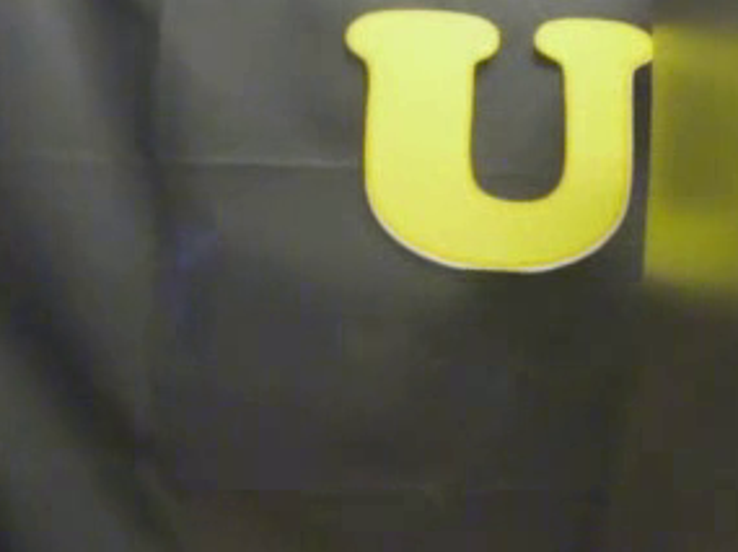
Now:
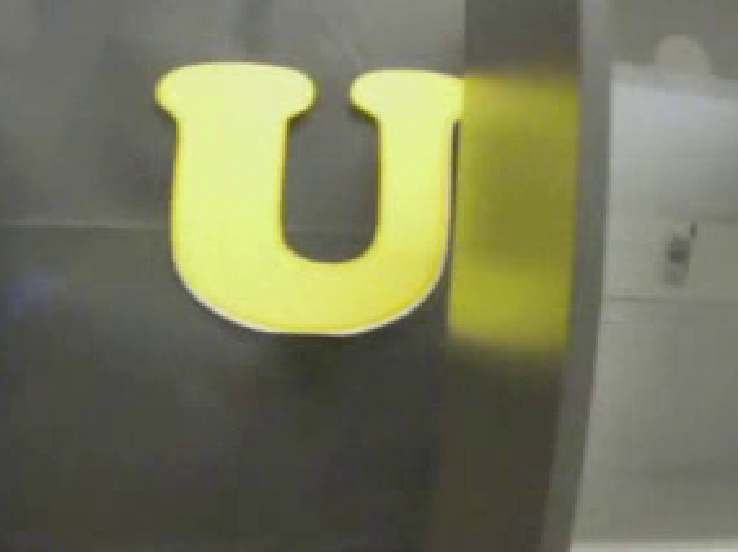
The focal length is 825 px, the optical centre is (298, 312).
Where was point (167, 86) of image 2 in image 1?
[356, 32]
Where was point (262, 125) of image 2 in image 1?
[450, 69]
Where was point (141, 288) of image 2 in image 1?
[334, 225]
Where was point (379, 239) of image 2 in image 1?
[566, 179]
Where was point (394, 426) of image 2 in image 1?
[580, 364]
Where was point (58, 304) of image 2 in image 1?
[253, 242]
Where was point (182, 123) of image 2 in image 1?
[372, 66]
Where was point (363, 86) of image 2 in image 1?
[547, 33]
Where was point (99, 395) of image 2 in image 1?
[293, 331]
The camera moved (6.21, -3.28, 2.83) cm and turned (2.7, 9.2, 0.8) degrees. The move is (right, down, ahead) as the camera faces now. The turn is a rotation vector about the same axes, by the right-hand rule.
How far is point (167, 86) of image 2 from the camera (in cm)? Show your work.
In image 1: (356, 32)
Lens distortion: too large to triangulate
Depth by eye ≈ 84.0 cm
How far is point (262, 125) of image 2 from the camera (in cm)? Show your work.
In image 1: (450, 69)
Lens distortion: too large to triangulate
Depth by eye ≈ 84.2 cm
